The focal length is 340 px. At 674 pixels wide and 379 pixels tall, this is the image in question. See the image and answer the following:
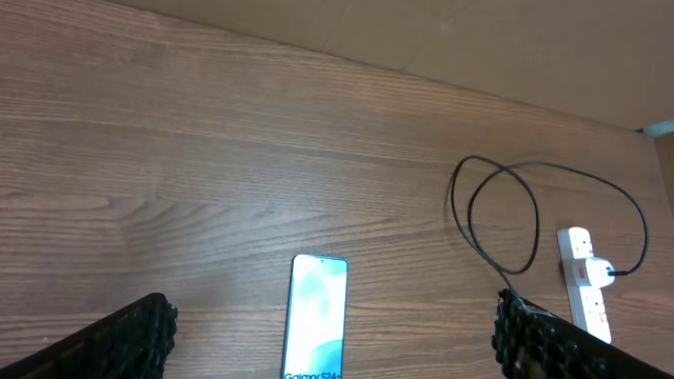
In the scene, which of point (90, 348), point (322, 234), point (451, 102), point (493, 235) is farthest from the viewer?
point (451, 102)

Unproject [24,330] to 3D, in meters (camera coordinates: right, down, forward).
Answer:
(-0.306, 0.137, 0.331)

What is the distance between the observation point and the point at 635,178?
0.791 meters

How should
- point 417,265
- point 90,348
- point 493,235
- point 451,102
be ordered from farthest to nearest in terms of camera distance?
point 451,102 → point 493,235 → point 417,265 → point 90,348

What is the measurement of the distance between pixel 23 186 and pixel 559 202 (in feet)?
2.721

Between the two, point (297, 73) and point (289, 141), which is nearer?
point (289, 141)

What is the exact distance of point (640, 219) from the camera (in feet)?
2.491

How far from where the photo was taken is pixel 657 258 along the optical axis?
0.749 metres

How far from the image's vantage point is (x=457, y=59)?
56.5 centimetres

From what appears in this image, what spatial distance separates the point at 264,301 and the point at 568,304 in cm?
54.7

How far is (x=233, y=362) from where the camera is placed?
39.1cm

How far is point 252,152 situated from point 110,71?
0.640 ft

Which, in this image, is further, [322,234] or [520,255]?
[520,255]

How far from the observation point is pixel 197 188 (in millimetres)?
421

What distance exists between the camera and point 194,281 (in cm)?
39.6

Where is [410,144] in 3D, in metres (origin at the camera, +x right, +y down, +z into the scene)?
(0.118, -0.075, 0.563)

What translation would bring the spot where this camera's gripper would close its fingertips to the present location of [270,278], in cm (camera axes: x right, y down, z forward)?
(-8.4, 7.7, 33.4)

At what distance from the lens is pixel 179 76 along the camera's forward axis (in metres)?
0.446

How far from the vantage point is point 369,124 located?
54.2 centimetres

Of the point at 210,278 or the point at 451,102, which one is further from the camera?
the point at 451,102

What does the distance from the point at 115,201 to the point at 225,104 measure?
0.180m

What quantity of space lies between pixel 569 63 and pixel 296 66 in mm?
465

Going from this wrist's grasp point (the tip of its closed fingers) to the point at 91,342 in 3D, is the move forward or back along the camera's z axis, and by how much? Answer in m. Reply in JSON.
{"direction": "back", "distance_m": 0.029}

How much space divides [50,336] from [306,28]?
475mm

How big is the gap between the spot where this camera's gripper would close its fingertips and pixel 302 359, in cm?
36.5

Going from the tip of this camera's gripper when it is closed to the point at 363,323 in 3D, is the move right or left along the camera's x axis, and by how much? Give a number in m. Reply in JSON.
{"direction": "right", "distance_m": 0.036}

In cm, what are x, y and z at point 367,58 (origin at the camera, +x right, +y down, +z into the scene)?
(4.7, -21.5, 55.6)
